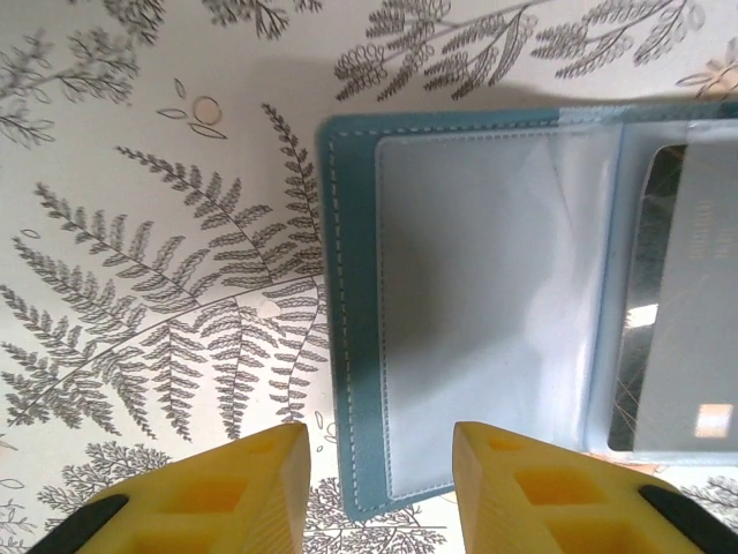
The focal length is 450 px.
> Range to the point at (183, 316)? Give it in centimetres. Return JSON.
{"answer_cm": 14.0}
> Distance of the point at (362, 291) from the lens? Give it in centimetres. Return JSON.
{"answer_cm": 9.9}
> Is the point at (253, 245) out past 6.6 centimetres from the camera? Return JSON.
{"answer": true}
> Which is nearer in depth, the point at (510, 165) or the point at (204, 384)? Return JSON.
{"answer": "point at (510, 165)"}
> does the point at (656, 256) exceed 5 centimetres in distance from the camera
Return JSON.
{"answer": true}
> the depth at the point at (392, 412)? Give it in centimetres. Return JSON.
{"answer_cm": 11.0}
